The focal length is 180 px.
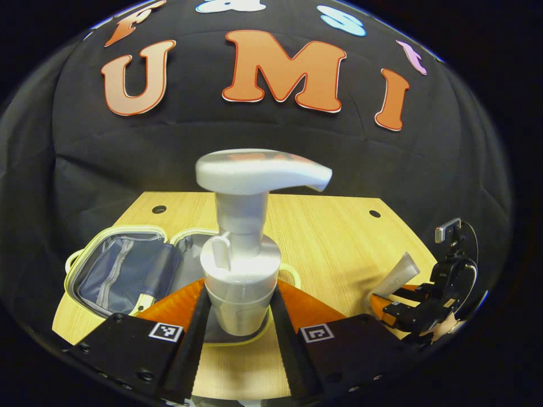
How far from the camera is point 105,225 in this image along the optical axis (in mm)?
586

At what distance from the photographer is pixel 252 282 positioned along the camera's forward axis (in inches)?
3.57

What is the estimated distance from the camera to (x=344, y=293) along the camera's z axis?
0.31m

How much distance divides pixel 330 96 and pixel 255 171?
1.916 feet

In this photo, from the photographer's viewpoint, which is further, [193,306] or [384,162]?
[384,162]

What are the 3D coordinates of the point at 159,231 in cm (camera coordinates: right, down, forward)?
(-28.2, 8.1, 39.1)

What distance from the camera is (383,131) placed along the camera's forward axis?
0.58m

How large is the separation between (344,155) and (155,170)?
2.334 feet

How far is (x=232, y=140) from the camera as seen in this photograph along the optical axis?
0.54m

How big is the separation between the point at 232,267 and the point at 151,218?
549mm

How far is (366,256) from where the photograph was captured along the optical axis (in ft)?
1.33

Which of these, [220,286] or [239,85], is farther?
[239,85]

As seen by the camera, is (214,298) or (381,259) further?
(381,259)

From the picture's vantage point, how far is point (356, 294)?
30.9 centimetres

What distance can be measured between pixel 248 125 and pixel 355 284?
1.848 feet

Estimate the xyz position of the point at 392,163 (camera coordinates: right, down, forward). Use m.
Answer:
(0.563, -0.207, 0.679)

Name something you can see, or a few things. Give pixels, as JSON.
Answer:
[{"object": "wooden worktop", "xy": [333, 237]}, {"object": "open suitcase", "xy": [129, 272]}]

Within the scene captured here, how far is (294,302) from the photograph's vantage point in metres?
0.11
